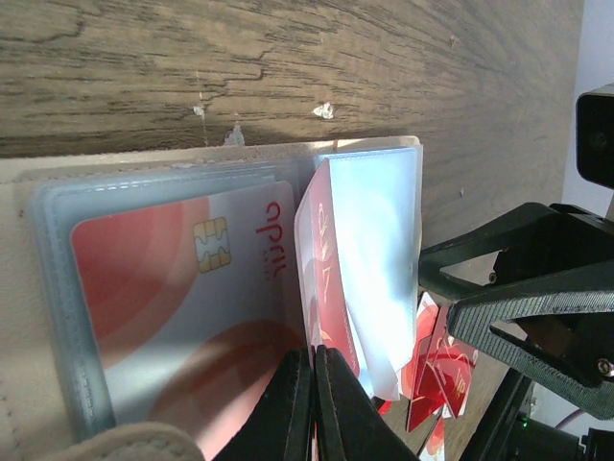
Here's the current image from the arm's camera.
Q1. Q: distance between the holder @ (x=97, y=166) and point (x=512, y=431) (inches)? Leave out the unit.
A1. 19.1

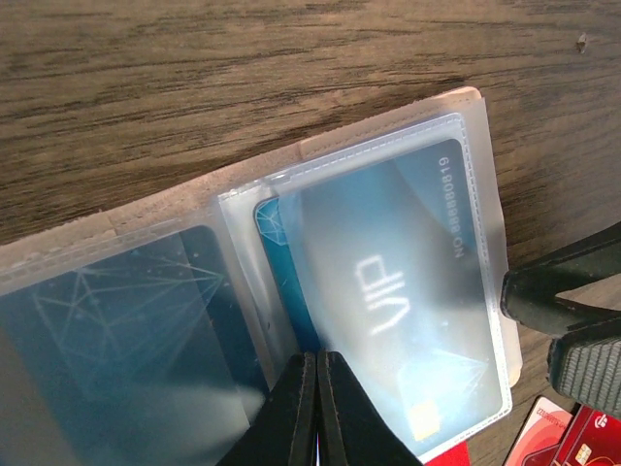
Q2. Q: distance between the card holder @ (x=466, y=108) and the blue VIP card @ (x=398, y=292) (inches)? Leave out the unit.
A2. 2.2

